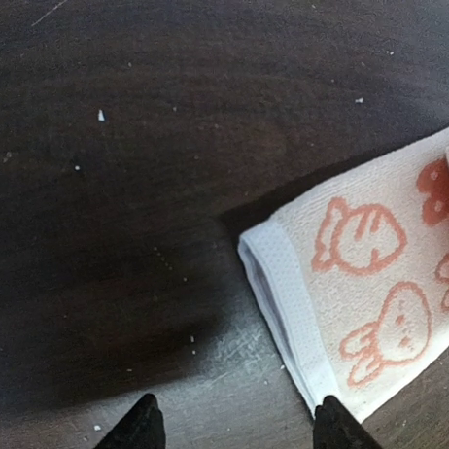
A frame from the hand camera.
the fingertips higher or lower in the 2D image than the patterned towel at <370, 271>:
lower
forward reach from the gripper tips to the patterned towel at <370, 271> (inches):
2.5
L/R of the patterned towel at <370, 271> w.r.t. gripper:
right
